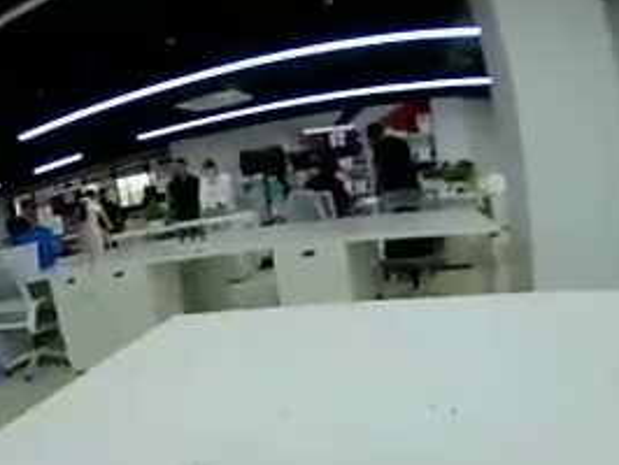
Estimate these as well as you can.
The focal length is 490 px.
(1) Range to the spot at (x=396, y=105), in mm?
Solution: 5570 mm
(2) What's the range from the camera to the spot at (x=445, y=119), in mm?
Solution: 5708 mm
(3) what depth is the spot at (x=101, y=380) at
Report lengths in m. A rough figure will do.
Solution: 0.86 m
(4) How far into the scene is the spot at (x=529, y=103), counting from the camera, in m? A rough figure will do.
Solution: 2.41 m
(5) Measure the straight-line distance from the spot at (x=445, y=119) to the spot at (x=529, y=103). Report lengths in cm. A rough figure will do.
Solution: 340 cm
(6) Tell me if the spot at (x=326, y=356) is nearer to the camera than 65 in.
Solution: yes
